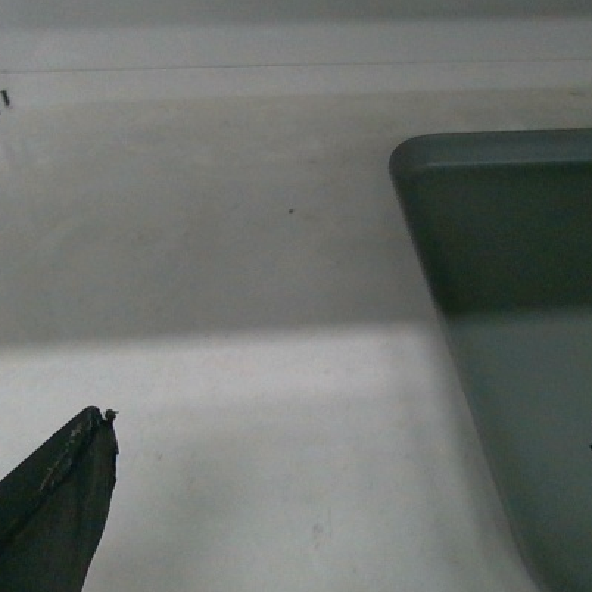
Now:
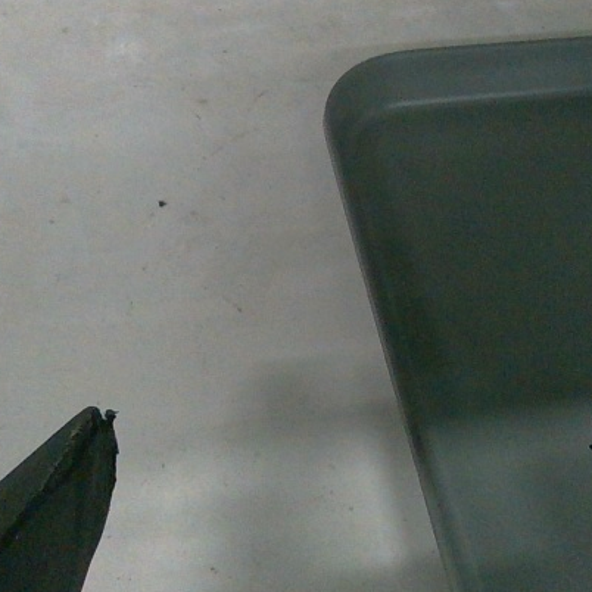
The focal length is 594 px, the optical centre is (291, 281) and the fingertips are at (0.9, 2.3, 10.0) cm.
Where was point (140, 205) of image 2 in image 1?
[278, 211]
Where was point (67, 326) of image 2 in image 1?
[241, 265]
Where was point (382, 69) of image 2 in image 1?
[423, 144]
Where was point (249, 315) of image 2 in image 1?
[345, 265]
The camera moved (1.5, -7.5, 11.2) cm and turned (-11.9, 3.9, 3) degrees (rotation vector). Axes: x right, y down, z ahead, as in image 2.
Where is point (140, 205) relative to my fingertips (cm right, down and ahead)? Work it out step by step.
Same point in image 1: (278, 211)
Lens distortion: small
Without the rotation = (278, 211) rotated by (11.9, -3.9, -3) degrees = (228, 82)
Disparity in y = 82 - 205 = -123 px
Pixels from centre = 82 - 281 = -199 px
Depth = (focal length × move down - pixels from centre × move ahead) / disparity = (594 × (-7.5) - (-199) × 11.2) / (-123) = (-4455 - (-2228.8)) / (-123) = -2226.2 / (-123) = 18.1 cm
Right of the camera = (x - centre x) × depth / focal length = (140 - 291) × 18.1 / 594 = -4.6 cm
Down from the camera = (y - centre y) × depth / focal length = (205 - 281) × 18.1 / 594 = -2.3 cm
From the fingertips = (right, down, depth) - fingertips = (-4.6, -2.3, 18.1) - (0.9, 2.3, 10.0) = (-5.5, -4.6, 8.1) cm
Would closing now pinch that exact spot? no
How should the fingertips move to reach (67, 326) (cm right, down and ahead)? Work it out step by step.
Same point in image 1: (241, 265)
Lens distortion: small
Without the rotation = (241, 265) rotated by (11.9, -3.9, -3) degrees = (194, 142)
Disparity in y = 142 - 326 = -184 px
Pixels from centre = 142 - 281 = -139 px
Depth = (focal length × move down - pixels from centre × move ahead) / disparity = (594 × (-7.5) - (-139) × 11.2) / (-184) = (-4455 - (-1556.8)) / (-184) = -2898.2 / (-184) = 15.8 cm
Right of the camera = (x - centre x) × depth / focal length = (67 - 291) × 15.8 / 594 = -6.0 cm
Down from the camera = (y - centre y) × depth / focal length = (326 - 281) × 15.8 / 594 = 1.2 cm
From the fingertips = (right, down, depth) - fingertips = (-6.0, 1.2, 15.8) - (0.9, 2.3, 10.0) = (-6.9, -1.1, 5.8) cm
Would closing now pinch that exact spot? no
